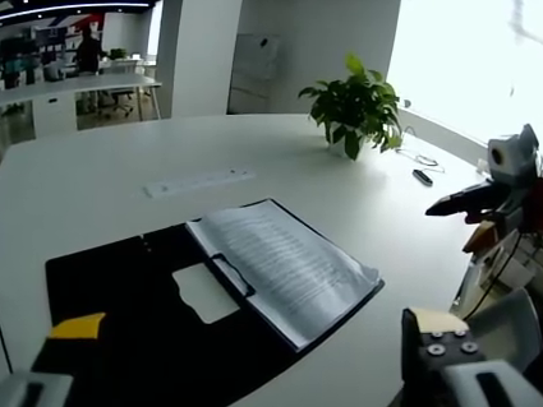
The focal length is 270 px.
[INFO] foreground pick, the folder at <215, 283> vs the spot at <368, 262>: folder at <215, 283>
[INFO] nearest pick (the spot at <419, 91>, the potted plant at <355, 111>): potted plant at <355, 111>
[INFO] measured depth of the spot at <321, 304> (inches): 14.3
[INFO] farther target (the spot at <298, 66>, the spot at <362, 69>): spot at <298, 66>
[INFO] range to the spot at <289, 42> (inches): 112.0
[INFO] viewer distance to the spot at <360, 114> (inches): 33.2
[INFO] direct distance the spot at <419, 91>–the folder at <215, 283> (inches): 99.1
